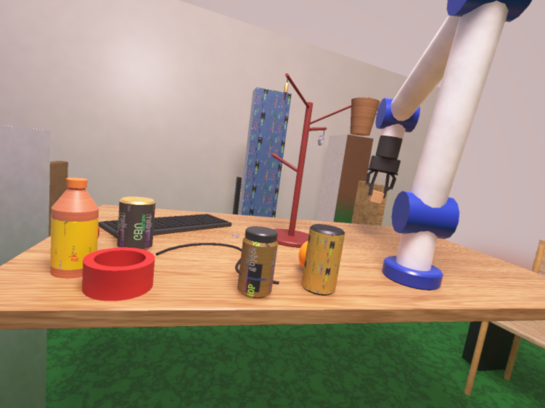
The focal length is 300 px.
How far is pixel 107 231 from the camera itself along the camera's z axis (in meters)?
0.749

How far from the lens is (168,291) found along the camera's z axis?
490 millimetres

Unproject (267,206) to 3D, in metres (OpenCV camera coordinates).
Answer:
(-0.036, 0.022, 2.216)

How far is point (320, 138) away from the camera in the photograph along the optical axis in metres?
0.993

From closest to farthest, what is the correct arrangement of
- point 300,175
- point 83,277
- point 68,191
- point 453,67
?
1. point 83,277
2. point 68,191
3. point 453,67
4. point 300,175

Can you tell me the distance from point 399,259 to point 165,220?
0.641 m

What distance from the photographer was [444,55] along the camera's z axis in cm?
66.0

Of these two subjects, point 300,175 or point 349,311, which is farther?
point 300,175

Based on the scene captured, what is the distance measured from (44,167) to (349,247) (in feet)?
3.331

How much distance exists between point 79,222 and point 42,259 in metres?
0.148

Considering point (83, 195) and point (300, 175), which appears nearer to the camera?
point (83, 195)

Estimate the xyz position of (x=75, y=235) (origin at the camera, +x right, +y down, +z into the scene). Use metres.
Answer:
(-0.321, 0.051, 0.481)

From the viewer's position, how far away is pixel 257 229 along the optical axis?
51.5cm

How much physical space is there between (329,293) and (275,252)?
0.456 ft

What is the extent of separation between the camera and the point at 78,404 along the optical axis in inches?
48.29

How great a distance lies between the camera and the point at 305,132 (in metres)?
0.852

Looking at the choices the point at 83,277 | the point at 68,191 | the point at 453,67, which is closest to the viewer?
the point at 83,277

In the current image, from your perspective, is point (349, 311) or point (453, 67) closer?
point (349, 311)

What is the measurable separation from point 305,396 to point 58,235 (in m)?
1.396

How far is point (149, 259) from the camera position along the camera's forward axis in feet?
1.601

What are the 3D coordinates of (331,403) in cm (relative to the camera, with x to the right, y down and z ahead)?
(27.9, 94.4, 141.6)

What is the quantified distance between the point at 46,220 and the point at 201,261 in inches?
28.52

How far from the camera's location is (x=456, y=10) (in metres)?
0.547
